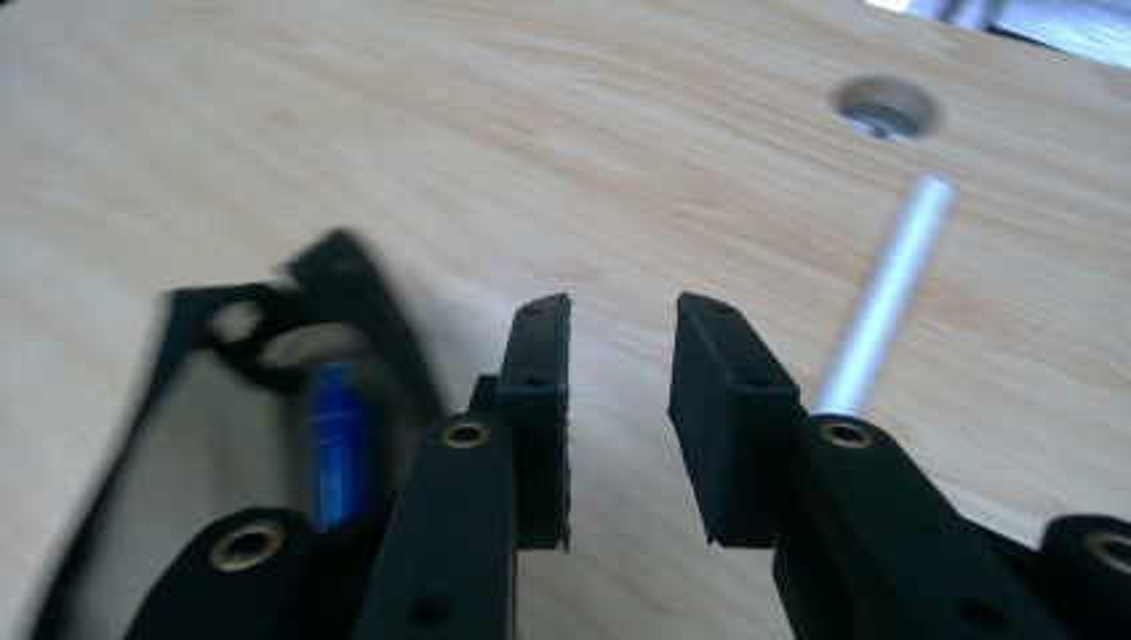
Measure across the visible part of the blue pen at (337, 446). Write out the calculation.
Physical span ≈ 1.9 cm
Edge pixels: (316, 446), (377, 446)
Span in the image = 377 - 316 = 61 px
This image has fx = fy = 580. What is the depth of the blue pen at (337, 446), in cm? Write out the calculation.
Depth = focal length · physical span / span in the image = 580 · 1.9 / 61 = 18.1 cm
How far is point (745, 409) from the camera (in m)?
0.07
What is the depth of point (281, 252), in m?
0.27
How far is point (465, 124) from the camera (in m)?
0.30
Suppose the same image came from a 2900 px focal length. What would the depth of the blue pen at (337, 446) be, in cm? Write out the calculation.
Depth = focal length · physical span / span in the image = 2900 · 1.9 / 61 = 90.3 cm
